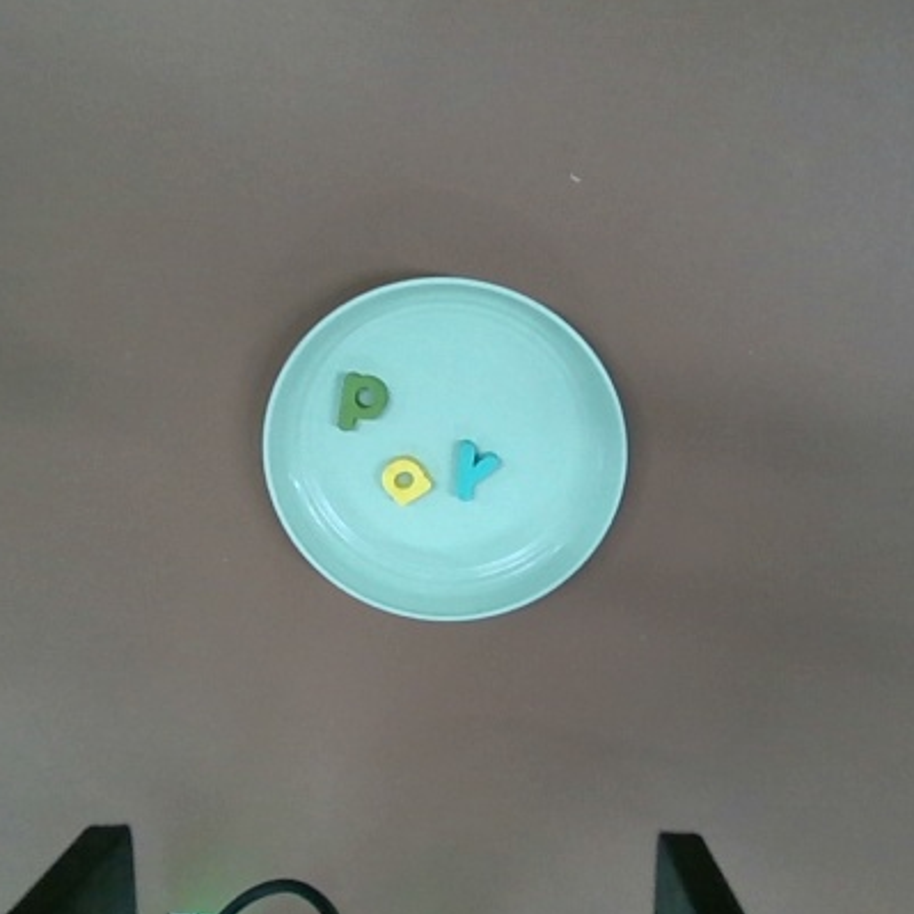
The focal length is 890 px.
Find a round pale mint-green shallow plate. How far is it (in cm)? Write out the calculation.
Location: (445, 447)
Edge pixels: (262, 450), (628, 450)
Size in the image = 628 − 262 = 366 px
Actual size ≈ 19.9 cm
Distance from the camera = focal length × actual size / size in the image = 890 × 19.9 / 366 = 48.4 cm
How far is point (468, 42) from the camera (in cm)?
42.1
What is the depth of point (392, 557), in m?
0.530
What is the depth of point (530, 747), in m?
0.593
